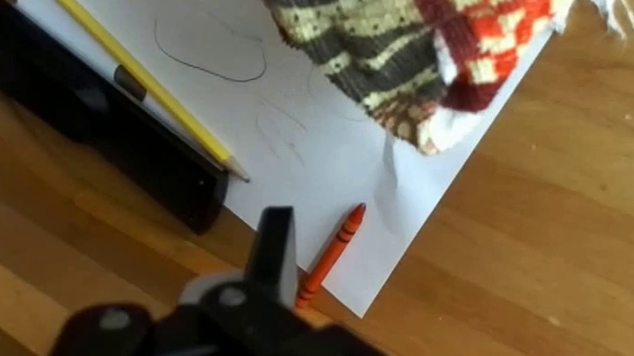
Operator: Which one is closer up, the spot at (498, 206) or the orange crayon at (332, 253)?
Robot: the spot at (498, 206)
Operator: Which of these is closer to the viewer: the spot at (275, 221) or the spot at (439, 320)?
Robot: the spot at (275, 221)
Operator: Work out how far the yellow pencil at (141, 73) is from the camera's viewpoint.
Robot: 38.2 centimeters
